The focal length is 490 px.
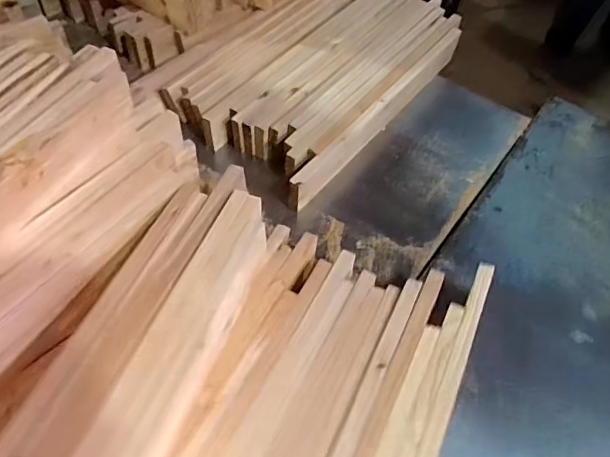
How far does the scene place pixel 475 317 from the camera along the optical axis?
23.77 inches

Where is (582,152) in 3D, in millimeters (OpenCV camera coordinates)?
(514, -142, 913)

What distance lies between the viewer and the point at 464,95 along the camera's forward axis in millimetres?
999

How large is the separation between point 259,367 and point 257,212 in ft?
0.60

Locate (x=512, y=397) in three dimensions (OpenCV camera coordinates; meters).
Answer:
(0.264, 0.216, 0.629)

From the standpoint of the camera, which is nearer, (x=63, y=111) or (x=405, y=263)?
(x=63, y=111)

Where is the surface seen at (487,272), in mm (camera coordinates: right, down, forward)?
(237, 57, 641)

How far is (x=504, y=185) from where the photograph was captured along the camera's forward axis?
842 millimetres

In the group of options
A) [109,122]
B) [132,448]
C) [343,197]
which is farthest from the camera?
[343,197]

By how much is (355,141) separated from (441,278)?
298 mm

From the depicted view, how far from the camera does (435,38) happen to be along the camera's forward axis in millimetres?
966

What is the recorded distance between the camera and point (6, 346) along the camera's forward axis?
0.50 metres

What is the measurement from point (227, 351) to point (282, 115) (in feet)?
1.40

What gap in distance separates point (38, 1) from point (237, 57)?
484 millimetres

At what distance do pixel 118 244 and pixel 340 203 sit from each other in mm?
367

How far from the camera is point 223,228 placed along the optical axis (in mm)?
580

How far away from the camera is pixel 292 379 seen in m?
0.54

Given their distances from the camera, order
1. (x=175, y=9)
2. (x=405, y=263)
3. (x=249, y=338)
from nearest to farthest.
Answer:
(x=249, y=338) < (x=405, y=263) < (x=175, y=9)

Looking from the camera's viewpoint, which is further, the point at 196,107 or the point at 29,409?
the point at 196,107

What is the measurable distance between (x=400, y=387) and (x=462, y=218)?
358 mm

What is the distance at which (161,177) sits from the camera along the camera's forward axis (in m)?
0.63

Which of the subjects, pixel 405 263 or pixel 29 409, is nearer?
pixel 29 409

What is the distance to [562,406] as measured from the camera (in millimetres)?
622
